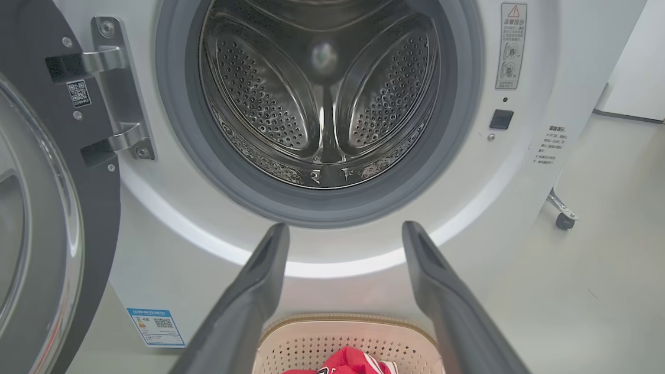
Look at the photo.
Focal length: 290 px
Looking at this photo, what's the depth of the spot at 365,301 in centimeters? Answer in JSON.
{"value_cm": 43.3}
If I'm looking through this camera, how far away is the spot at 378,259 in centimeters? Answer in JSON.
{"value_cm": 38.9}
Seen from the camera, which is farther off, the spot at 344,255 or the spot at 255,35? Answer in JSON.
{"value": "spot at 344,255"}
